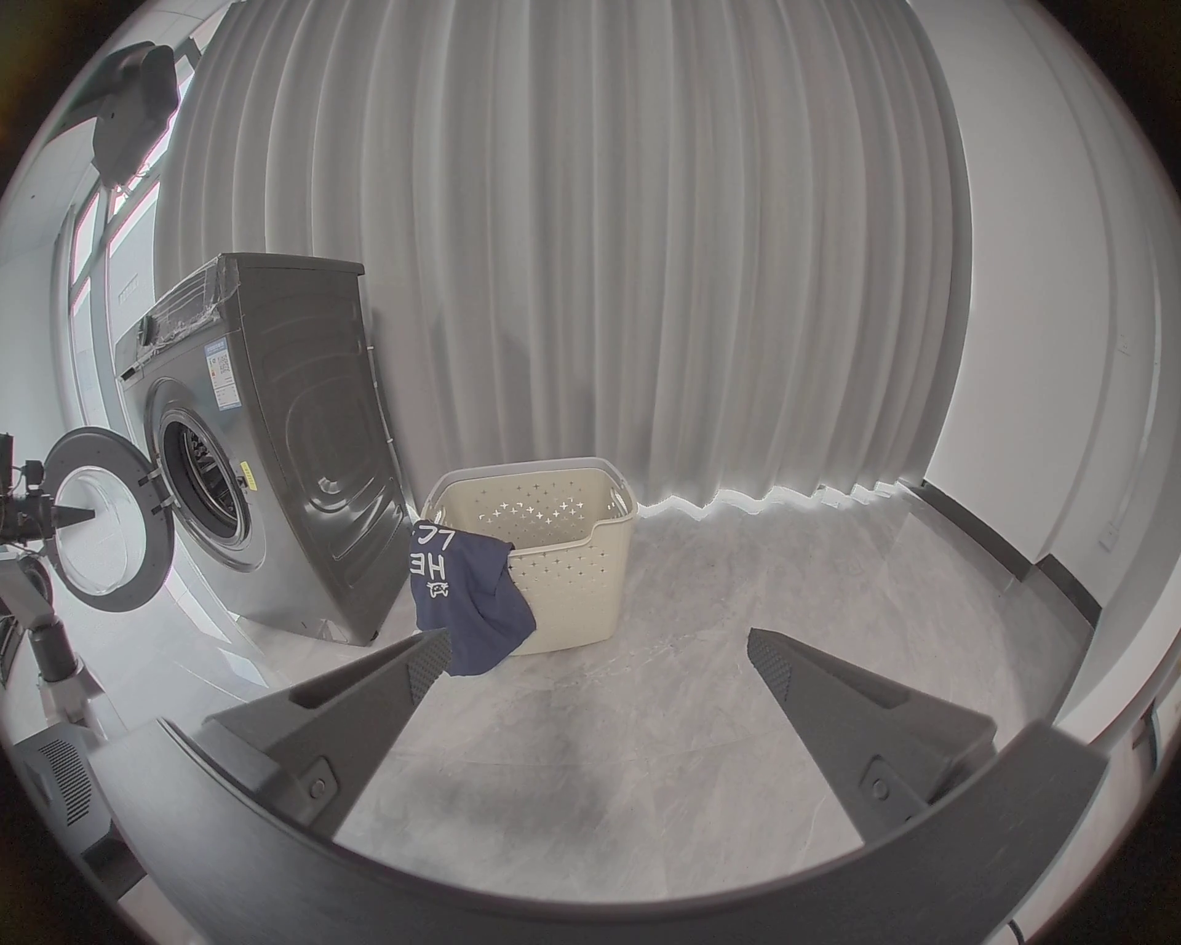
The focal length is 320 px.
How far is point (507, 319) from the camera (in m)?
0.856
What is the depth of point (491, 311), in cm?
86.0
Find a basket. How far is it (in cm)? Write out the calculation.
Pixel: (568, 513)
Edge pixels: (524, 463), (543, 652)
Size in pixels = sqrt((543 - 524)^2 + (652 - 463)^2) = 190 px
True size ≈ 41.6 cm
Depth = focal length * true size / size in pixels = 320 * 41.6 / 190 = 70.1 cm
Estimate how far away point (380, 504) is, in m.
0.724
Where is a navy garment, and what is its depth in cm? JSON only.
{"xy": [465, 592], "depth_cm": 44.9}
